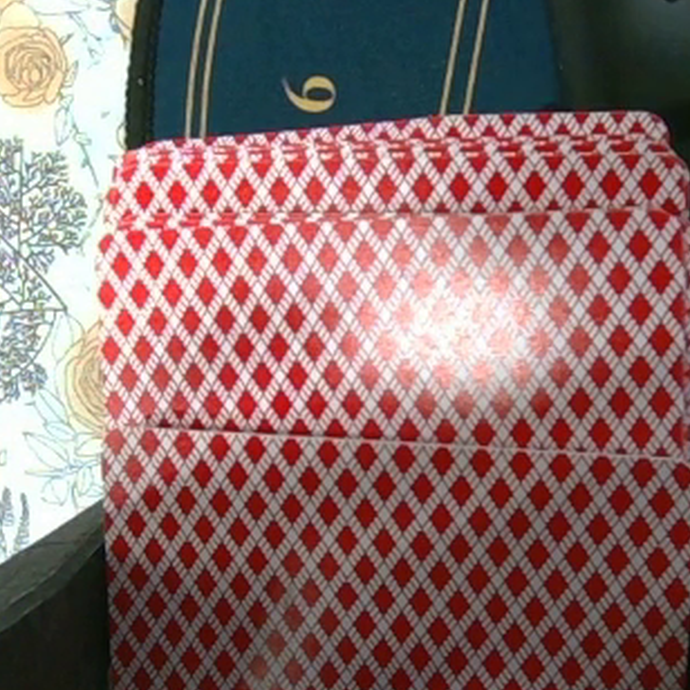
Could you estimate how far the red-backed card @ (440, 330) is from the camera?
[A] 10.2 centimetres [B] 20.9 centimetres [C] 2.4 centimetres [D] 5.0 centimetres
[A] 10.2 centimetres
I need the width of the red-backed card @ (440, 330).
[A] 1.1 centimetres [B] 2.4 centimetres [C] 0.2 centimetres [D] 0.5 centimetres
[B] 2.4 centimetres
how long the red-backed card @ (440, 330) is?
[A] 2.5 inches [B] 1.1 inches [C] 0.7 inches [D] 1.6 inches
[A] 2.5 inches
